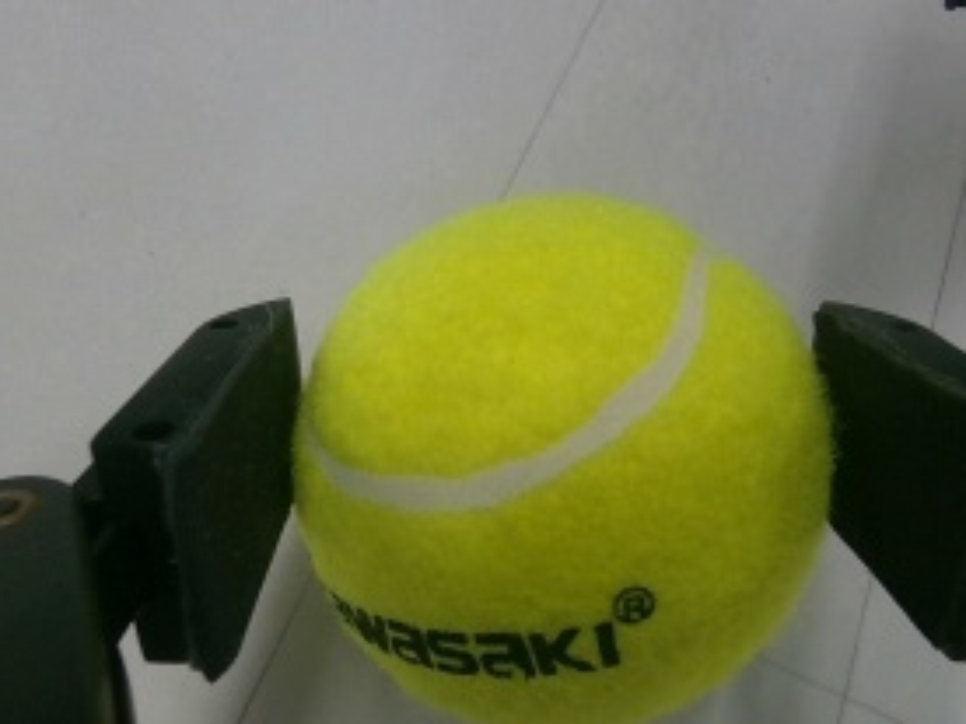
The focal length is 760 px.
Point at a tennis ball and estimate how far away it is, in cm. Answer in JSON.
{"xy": [561, 445], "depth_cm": 6.5}
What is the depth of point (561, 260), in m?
0.072
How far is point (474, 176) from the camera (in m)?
0.152
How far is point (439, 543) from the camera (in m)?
0.067
